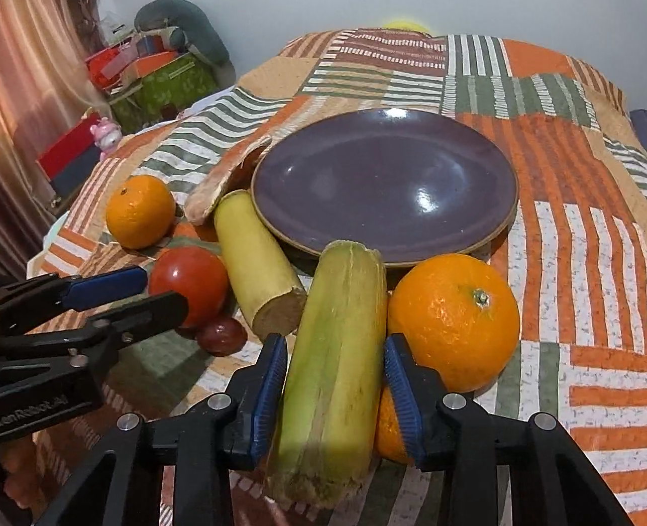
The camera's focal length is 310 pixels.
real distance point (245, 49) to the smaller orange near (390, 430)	166.6 centimetres
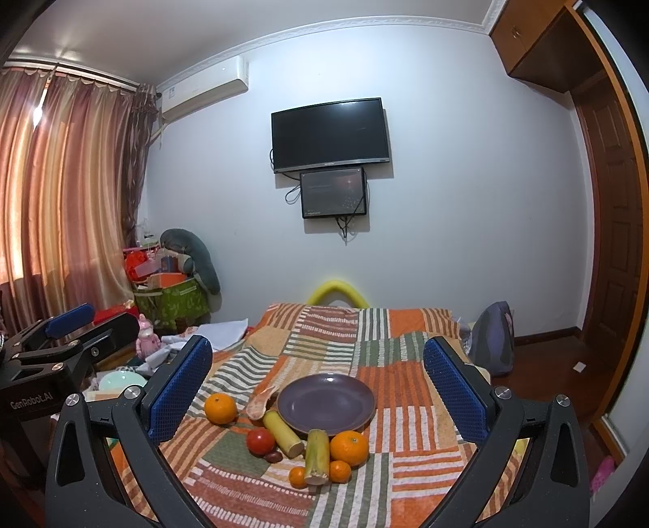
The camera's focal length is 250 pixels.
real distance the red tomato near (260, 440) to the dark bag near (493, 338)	143.3 centimetres
